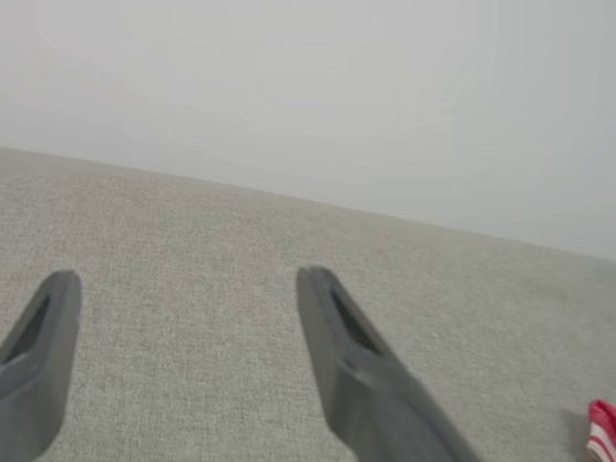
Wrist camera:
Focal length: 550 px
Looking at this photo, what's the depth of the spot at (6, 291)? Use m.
approximately 0.278 m

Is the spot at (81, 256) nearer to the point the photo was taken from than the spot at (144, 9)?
yes

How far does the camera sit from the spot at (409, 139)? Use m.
approximately 0.664 m

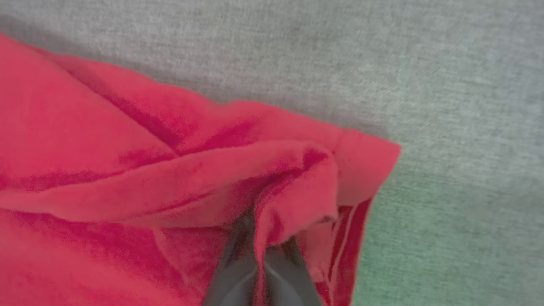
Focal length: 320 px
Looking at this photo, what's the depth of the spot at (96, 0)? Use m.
approximately 0.119 m

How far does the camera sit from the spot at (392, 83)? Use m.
approximately 0.111 m

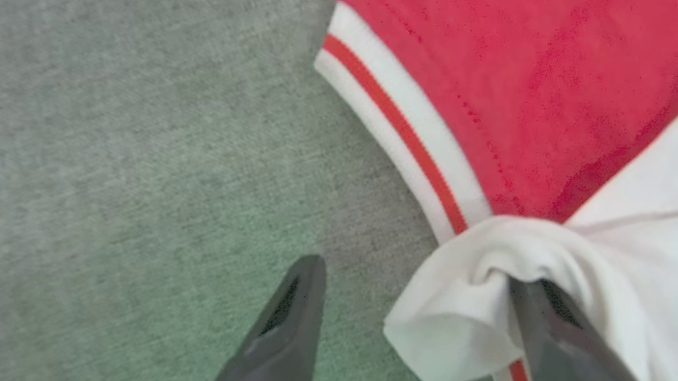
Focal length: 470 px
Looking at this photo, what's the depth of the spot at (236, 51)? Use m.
approximately 0.144 m

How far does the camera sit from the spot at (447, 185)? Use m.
approximately 0.122 m

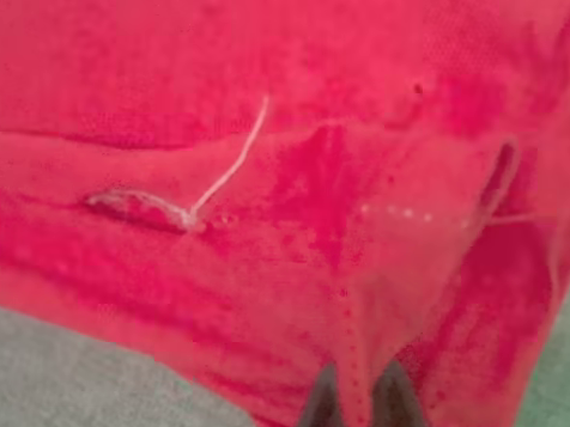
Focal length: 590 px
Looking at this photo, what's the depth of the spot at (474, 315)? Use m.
approximately 0.105 m

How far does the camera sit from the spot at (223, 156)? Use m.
approximately 0.125 m

